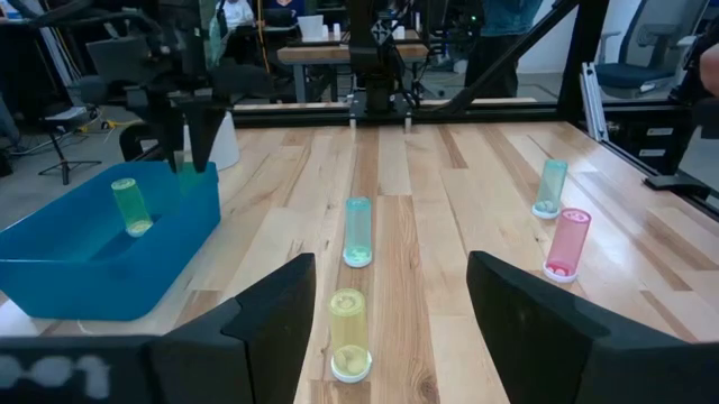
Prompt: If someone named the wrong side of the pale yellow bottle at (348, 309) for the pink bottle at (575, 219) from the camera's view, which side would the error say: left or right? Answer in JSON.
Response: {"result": "left"}

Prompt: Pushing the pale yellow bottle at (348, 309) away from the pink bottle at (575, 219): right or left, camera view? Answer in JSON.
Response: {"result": "left"}

